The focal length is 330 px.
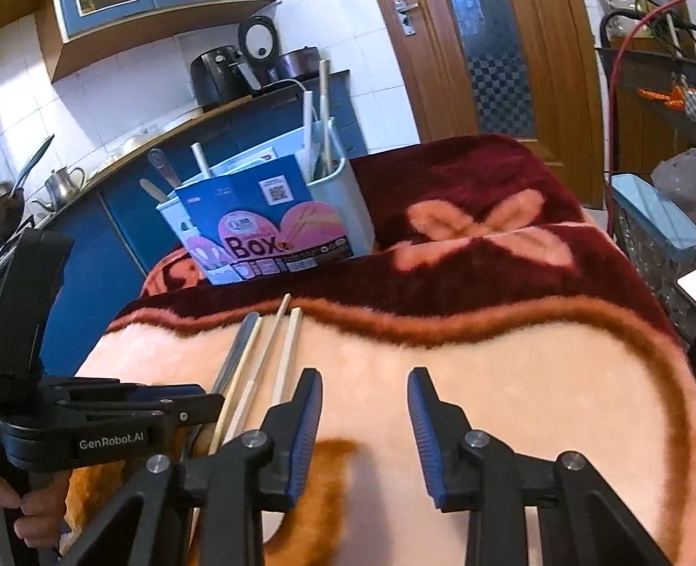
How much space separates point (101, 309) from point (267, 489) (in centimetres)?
82.5

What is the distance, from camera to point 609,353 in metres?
0.130

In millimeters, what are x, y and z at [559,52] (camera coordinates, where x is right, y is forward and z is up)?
(815, 855, 920)

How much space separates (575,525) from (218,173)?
1.197 ft

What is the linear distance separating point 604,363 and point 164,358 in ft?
1.081

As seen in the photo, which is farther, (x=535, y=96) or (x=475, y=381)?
(x=535, y=96)

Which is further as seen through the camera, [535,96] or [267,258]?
[535,96]

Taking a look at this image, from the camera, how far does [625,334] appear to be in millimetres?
133

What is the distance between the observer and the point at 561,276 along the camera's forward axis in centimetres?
18.5

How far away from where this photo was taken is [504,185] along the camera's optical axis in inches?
12.17

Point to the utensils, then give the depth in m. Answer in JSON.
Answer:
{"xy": [262, 356], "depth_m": 0.218}

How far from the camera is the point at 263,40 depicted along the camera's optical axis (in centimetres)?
127.7

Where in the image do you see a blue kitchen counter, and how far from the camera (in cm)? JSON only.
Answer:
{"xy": [109, 188], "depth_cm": 62.9}

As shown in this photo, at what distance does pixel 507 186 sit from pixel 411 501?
30.5 centimetres

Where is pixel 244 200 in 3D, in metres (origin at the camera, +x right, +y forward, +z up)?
(-0.083, 0.249, 0.065)

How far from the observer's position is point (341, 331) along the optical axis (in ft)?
0.713

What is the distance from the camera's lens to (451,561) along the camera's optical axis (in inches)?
3.48

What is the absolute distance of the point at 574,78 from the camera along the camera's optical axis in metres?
0.889

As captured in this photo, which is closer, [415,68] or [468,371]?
[468,371]
